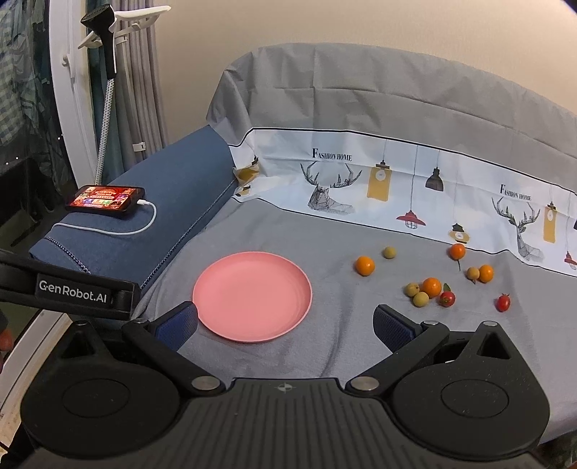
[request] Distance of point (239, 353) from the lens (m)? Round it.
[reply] Approximately 0.37 m.
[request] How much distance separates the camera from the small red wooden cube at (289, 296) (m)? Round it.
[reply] No small red wooden cube visible.
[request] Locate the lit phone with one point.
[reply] (104, 200)
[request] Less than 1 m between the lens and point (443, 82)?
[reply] Yes.
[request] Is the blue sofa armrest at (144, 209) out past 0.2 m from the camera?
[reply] Yes.
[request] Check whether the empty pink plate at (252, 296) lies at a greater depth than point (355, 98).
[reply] No.
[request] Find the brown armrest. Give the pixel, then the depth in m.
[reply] Not in frame.
